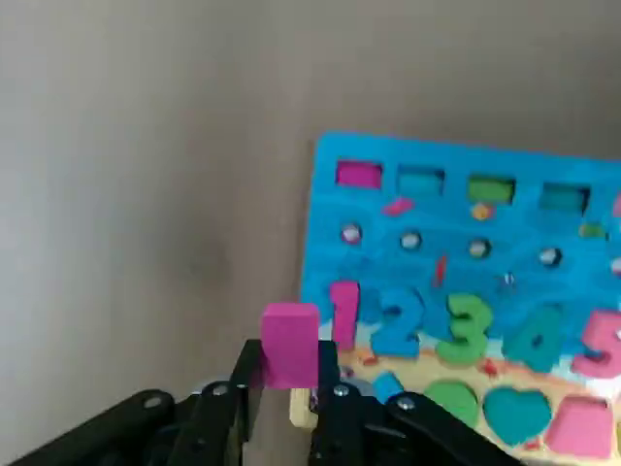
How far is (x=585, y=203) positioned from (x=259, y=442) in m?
0.238

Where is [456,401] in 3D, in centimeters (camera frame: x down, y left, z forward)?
(9.5, -8.4, 21.7)

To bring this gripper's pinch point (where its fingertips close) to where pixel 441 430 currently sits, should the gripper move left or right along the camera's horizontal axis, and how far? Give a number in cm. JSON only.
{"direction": "right", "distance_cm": 3.9}

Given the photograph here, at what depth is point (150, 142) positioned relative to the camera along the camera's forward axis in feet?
0.698

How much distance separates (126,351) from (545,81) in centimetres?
28.7

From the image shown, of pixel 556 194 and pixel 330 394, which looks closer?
pixel 330 394

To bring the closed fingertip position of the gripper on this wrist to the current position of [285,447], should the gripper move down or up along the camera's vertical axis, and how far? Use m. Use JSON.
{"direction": "down", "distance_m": 0.084}

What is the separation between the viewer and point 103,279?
0.230 meters

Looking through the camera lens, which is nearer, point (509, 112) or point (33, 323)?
point (509, 112)

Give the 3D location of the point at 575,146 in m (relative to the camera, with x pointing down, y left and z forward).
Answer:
(-0.049, -0.140, 0.198)

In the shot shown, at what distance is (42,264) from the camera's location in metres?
0.232

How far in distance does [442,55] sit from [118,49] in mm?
175

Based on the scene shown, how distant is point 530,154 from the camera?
0.195 meters

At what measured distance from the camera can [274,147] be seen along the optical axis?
0.683 ft

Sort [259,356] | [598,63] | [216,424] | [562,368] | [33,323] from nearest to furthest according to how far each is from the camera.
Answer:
1. [216,424]
2. [259,356]
3. [598,63]
4. [562,368]
5. [33,323]

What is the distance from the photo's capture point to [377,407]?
0.109 metres

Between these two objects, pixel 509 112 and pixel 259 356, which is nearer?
pixel 259 356

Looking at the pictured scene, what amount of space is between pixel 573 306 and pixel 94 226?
28.0 cm

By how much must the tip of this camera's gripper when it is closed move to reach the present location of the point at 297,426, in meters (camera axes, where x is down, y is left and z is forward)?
(0.068, 0.001, 0.081)

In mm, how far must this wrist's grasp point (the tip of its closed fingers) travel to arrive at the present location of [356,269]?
73

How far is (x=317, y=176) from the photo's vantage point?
20.4 cm

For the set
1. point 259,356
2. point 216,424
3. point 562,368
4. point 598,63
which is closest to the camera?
point 216,424

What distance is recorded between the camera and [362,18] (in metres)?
0.194

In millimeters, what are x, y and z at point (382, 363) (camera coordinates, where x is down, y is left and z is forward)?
(74, -42, 221)

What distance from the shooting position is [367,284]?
0.213 metres

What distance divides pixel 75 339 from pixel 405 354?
0.206 m
